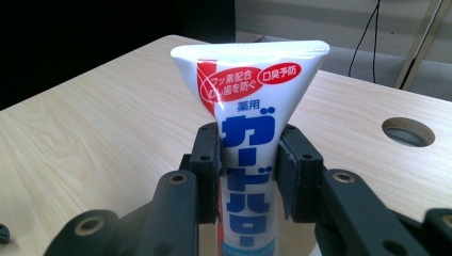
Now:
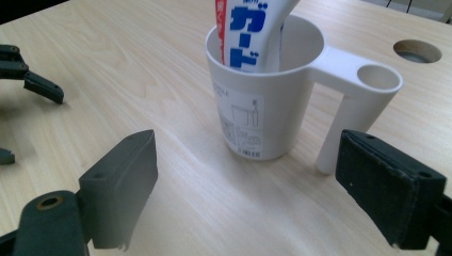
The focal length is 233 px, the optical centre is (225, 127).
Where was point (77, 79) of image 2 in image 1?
[34, 200]
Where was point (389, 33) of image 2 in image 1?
[373, 111]
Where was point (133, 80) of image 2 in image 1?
[101, 197]
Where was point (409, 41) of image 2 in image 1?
[396, 118]
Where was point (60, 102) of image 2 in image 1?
[6, 242]
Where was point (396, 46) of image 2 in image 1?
[383, 125]
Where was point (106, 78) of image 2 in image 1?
[69, 196]
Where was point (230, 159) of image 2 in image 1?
out of view
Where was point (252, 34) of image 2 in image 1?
moved
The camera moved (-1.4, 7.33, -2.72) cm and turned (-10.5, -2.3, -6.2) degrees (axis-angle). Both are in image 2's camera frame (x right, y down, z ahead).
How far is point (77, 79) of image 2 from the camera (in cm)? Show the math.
In image 1: (34, 200)
Lens distortion: small
Without the rotation = (34, 200) rotated by (10.5, 2.3, 6.2) degrees = (51, 135)
Disparity in y = 135 − 79 = 56 px
Pixels from centre = 135 − 127 = 8 px
Depth = (focal length × move down − pixels from centre × move ahead) ÷ disparity = (233 × 7.33 − 8 × (-2.72)) ÷ 56 = (1707.89 − (-21.76)) ÷ 56 = 1729.65 ÷ 56 = 30.9 cm
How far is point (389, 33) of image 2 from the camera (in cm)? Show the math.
In image 1: (373, 111)
Lens distortion: small
Without the rotation = (373, 111) rotated by (10.5, 2.3, 6.2) degrees = (394, 84)
Disparity in y = 84 − 33 = 51 px
Pixels from centre = 84 − 127 = -43 px
Depth = (focal length × move down − pixels from centre × move ahead) ÷ disparity = (233 × 7.33 − (-43) × (-2.72)) ÷ 51 = (1707.89 − 116.96) ÷ 51 = 1590.93 ÷ 51 = 31.2 cm
